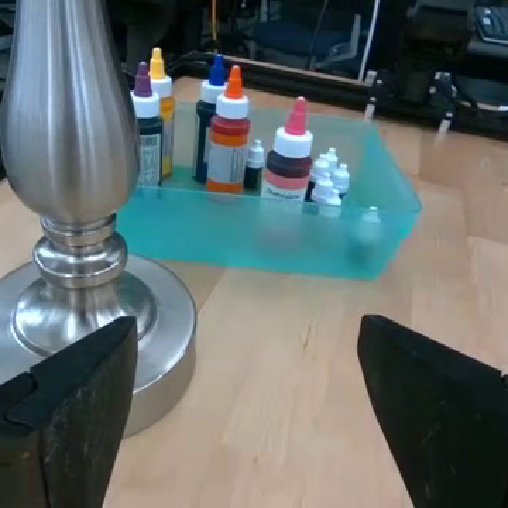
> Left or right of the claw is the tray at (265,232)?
right
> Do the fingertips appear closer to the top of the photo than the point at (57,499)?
yes
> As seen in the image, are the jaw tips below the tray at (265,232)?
yes
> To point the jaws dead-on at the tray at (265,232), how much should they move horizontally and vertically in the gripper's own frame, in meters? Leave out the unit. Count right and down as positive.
(0.029, 0.041)
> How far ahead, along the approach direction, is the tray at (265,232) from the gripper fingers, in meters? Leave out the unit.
0.227
